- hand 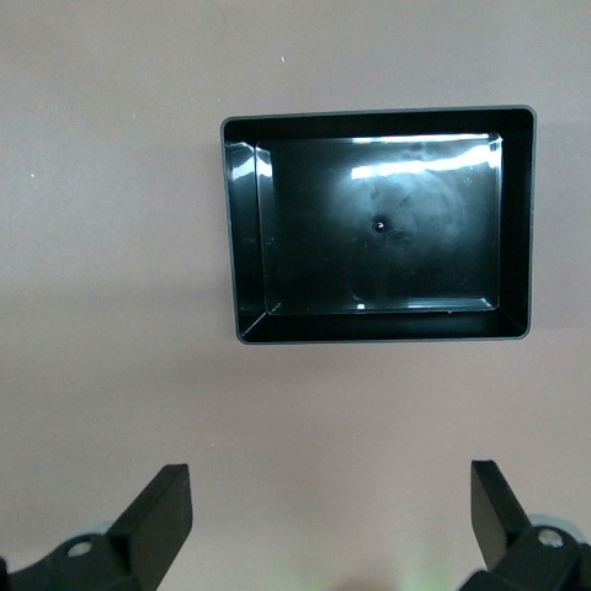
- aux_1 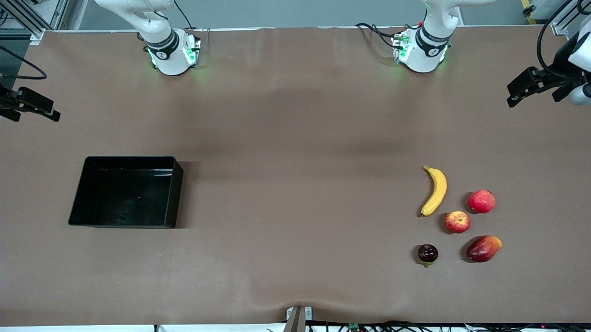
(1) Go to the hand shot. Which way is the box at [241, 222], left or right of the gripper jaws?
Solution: Left, that's it.
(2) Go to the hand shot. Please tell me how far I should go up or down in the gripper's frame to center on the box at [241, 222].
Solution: 100mm up in the tool frame.
